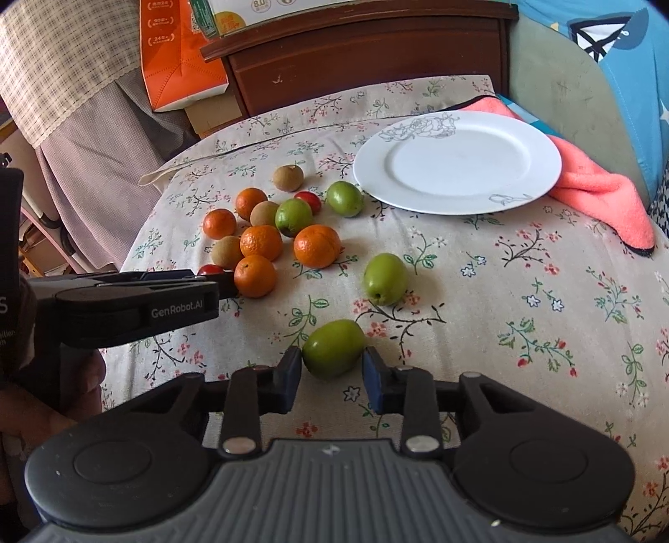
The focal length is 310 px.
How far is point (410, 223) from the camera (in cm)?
23.0
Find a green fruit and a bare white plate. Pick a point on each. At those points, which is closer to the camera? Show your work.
Green fruit: pixel (334, 348), depth ≈ 13.7 cm
Bare white plate: pixel (455, 163), depth ≈ 26.4 cm
Compare the depths: 13.7 < 26.4
Closer: green fruit
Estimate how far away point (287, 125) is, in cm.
41.4
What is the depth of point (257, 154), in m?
0.40
